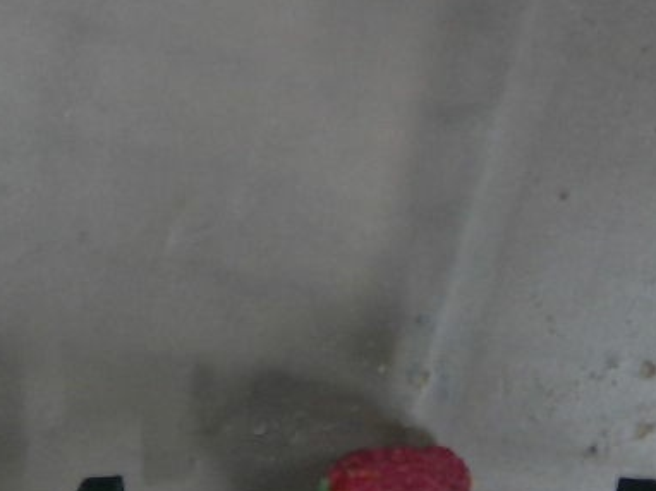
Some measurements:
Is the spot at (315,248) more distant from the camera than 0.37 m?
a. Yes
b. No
b
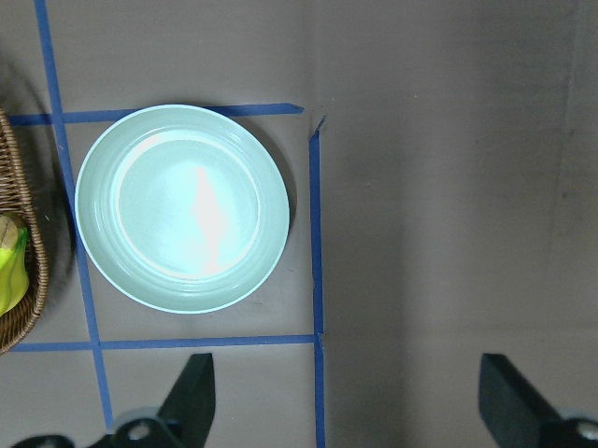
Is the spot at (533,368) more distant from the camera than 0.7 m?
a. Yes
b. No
b
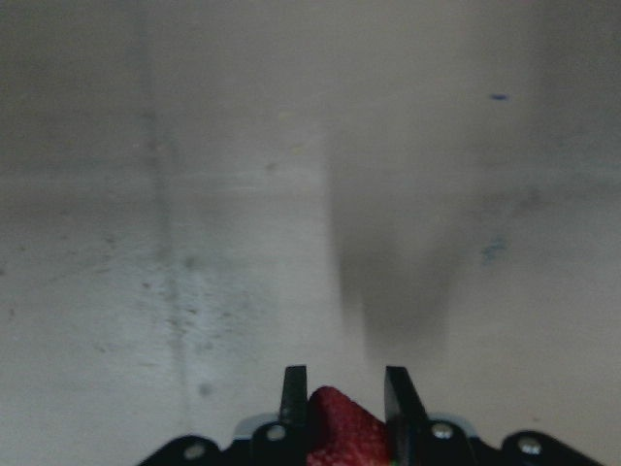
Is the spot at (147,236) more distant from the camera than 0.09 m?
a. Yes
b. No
a
